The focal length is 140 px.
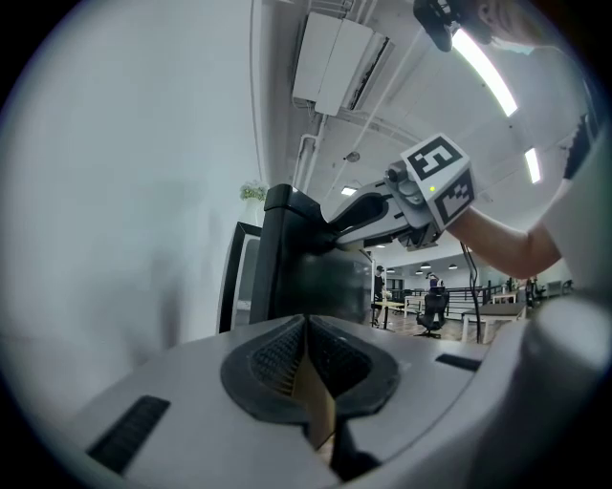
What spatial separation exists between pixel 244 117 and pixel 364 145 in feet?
8.357

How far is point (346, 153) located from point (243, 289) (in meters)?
3.215

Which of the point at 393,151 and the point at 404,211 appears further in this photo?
the point at 393,151

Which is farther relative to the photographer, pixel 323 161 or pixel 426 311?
pixel 323 161

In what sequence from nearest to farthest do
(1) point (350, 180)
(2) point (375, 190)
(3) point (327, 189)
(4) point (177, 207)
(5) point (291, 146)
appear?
(2) point (375, 190)
(4) point (177, 207)
(5) point (291, 146)
(1) point (350, 180)
(3) point (327, 189)

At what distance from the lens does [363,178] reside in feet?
10.760

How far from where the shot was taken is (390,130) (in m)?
1.765

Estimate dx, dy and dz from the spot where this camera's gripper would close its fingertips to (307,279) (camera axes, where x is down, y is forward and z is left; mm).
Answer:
(-15, 48, 6)

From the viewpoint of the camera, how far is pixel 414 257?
4.423m

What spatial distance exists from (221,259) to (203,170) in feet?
1.560

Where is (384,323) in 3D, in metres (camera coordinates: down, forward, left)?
(1.986, 3.119, -1.992)

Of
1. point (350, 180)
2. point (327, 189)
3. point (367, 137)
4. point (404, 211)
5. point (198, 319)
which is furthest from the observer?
point (327, 189)

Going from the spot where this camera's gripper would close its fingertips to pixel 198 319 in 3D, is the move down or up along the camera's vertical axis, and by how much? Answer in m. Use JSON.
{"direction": "down", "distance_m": 0.273}

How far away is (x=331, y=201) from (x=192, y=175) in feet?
14.211

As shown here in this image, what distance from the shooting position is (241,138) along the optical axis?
728 mm

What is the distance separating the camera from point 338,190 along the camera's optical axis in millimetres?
3872

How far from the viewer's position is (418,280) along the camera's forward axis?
14.324 ft

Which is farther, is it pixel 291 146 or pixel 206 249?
pixel 291 146

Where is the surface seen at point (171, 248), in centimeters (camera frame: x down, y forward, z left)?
(1.2, 35.2, 41.4)

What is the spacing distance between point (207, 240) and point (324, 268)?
2.018 ft

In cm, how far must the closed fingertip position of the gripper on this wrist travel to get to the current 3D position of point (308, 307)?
4.8

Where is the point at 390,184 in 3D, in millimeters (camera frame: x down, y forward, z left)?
(-82, 172, -116)

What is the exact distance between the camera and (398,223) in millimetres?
152

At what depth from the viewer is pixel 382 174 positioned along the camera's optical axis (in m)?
3.036

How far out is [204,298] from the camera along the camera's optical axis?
1.842 feet

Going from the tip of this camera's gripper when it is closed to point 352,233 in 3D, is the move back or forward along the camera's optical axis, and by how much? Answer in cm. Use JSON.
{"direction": "forward", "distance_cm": 7.6}

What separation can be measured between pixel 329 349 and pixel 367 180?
13.165 feet
